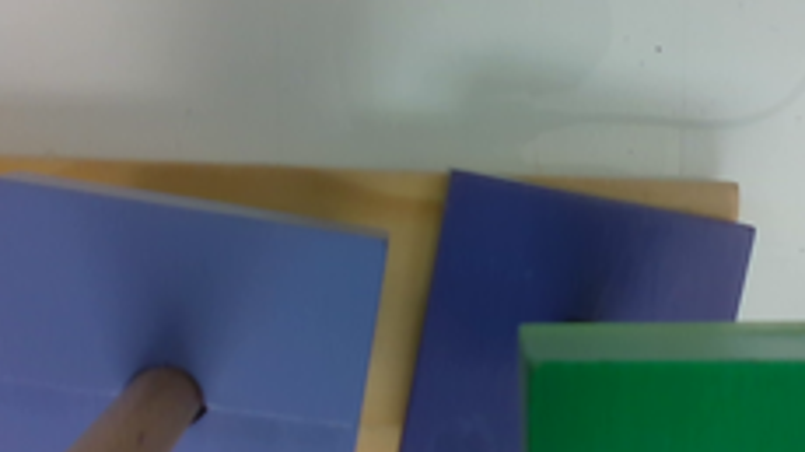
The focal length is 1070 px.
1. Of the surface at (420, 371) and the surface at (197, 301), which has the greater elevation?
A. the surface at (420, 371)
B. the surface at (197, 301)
B
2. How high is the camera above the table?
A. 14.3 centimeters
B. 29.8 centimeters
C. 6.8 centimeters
B
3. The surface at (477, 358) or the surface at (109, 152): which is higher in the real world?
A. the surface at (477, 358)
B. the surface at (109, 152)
A
